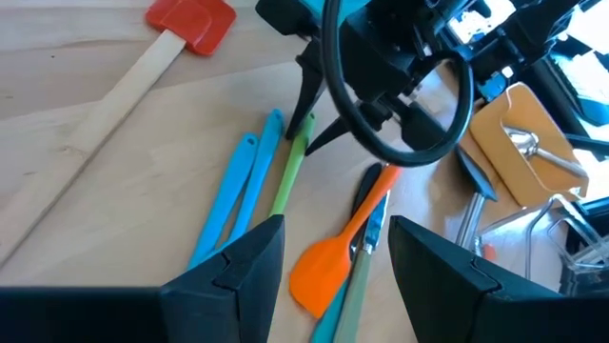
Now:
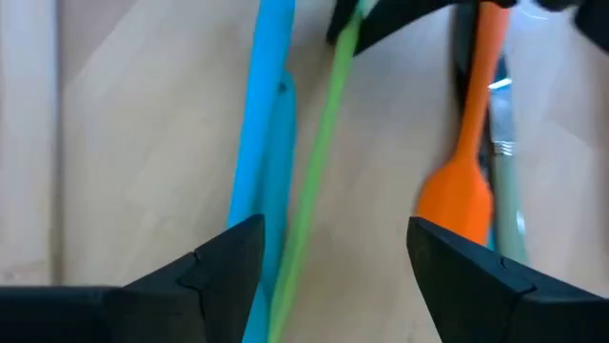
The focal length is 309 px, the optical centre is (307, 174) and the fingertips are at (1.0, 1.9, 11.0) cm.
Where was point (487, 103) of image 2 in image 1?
[368, 216]
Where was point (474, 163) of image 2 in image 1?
[348, 243]
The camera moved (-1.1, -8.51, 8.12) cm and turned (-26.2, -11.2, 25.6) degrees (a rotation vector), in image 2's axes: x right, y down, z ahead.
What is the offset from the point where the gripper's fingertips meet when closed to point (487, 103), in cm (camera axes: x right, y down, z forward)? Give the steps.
Match in image 1: (368, 216)
Lens distortion: small
With the camera's turn undone = (368, 216) rotated by (26.2, 11.2, -25.6) degrees = (420, 23)
Parallax in y = 23 - 103 = -80 px
Pixels from centre = 23 - 174 = -151 px
Depth = (focal length * move down - pixels from centre * move ahead) / parallax = (309 * (-8.51) - (-151) * 8.12) / (-80) = (-2629.59 - (-1226.12)) / (-80) = -1403.47 / (-80) = 17.5 cm
Right of the camera = (x - centre x) * depth / focal length = (487 - 307) * 17.5 / 309 = 10.2 cm
Down from the camera = (y - centre y) * depth / focal length = (103 - 174) * 17.5 / 309 = -4.0 cm
From the fingertips = (right, down, depth) - fingertips = (10.2, -4.0, 17.5) - (1.0, 1.9, 11.0) = (9.2, -5.9, 6.5) cm
If I closed now, would that point be between the fingertips? no
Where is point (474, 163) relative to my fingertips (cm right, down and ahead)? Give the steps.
Match in image 1: (348, 243)
Lens distortion: small
With the camera's turn undone = (348, 243) rotated by (26.2, 11.2, -25.6) degrees = (408, 62)
Parallax in y = 62 - 163 = -101 px
Pixels from centre = 62 - 174 = -112 px
Depth = (focal length * move down - pixels from centre * move ahead) / parallax = (309 * (-8.51) - (-112) * 8.12) / (-101) = (-2629.59 - (-909.44)) / (-101) = -1720.15 / (-101) = 17.0 cm
Right of the camera = (x - centre x) * depth / focal length = (474 - 307) * 17.0 / 309 = 9.2 cm
Down from the camera = (y - centre y) * depth / focal length = (163 - 174) * 17.0 / 309 = -0.6 cm
From the fingertips = (right, down, depth) - fingertips = (9.2, -0.6, 17.0) - (1.0, 1.9, 11.0) = (8.2, -2.5, 6.0) cm
If I closed now, would that point be between the fingertips? no
